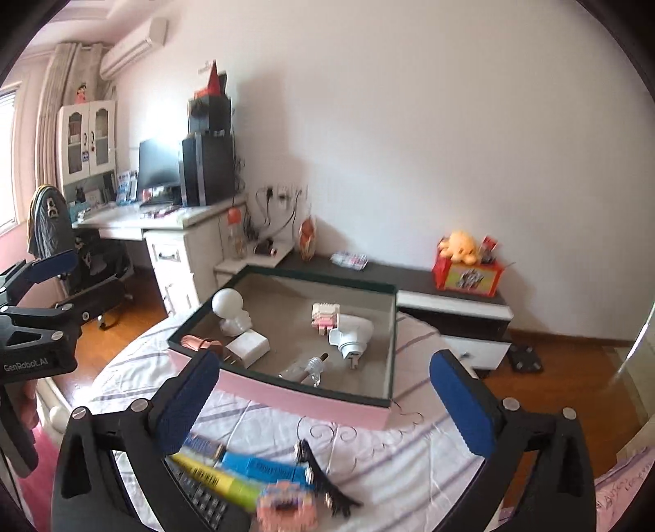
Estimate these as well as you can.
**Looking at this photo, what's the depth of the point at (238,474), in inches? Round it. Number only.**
7

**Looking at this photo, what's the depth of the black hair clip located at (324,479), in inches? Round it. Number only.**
7

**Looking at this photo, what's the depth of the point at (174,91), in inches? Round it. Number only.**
45

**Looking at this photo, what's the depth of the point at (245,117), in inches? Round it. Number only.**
46

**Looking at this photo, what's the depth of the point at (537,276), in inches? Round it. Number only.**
45

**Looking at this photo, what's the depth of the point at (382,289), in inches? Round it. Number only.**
17

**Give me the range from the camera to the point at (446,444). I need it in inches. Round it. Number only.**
8

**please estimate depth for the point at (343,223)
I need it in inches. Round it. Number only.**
53

